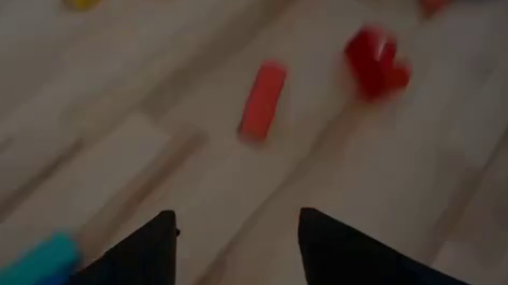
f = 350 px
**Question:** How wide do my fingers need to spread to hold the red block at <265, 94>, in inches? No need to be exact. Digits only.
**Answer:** 1

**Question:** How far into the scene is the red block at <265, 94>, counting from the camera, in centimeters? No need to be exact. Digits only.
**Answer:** 31

